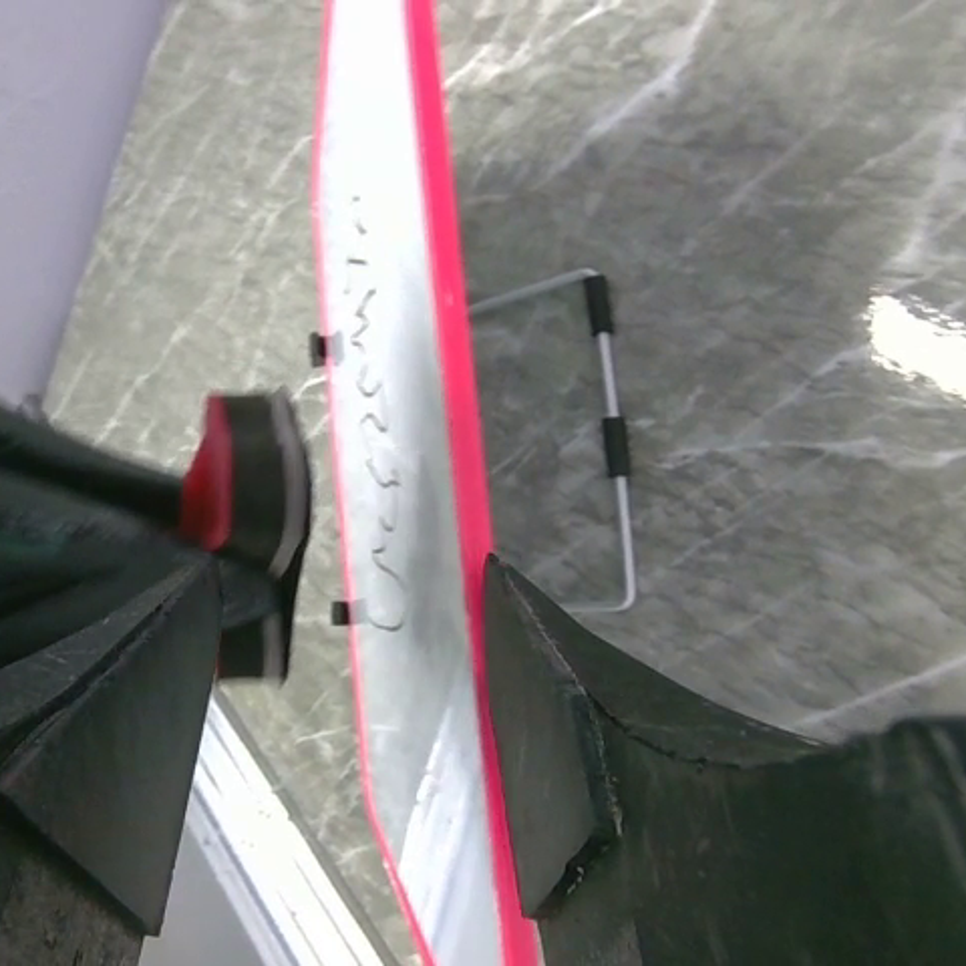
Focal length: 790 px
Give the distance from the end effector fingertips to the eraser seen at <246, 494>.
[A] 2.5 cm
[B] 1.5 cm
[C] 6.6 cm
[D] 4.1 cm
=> A
